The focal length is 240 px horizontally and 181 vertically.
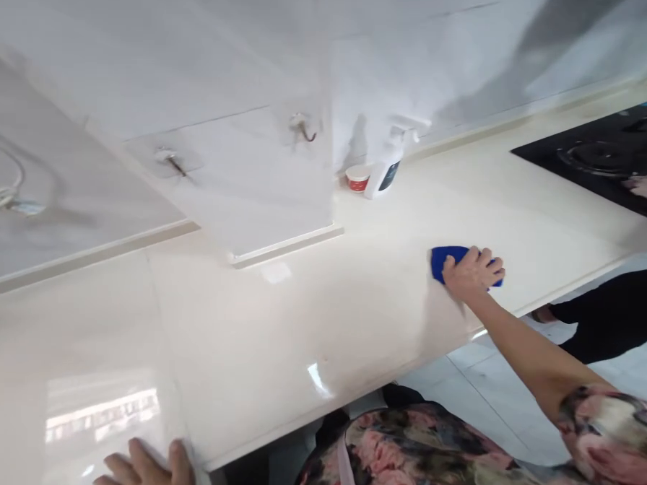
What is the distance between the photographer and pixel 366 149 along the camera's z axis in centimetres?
63.1

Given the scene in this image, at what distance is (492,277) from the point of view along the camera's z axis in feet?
1.65

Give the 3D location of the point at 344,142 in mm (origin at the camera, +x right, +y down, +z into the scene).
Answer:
(48, -321, 581)

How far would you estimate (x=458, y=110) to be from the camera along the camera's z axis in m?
0.66

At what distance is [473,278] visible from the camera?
47.4cm

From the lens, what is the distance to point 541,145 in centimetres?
79.3

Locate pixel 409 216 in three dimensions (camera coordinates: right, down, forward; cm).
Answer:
(22.8, -9.0, 64.4)

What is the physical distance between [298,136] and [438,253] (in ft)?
1.48

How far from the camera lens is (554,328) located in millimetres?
1205

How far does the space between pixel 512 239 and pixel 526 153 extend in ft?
1.49

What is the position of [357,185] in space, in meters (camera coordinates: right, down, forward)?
(0.091, -0.208, 0.666)

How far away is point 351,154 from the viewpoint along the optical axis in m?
0.63

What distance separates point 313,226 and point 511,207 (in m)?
0.54

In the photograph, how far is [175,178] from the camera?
0.28 m

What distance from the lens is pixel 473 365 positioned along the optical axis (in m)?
1.12
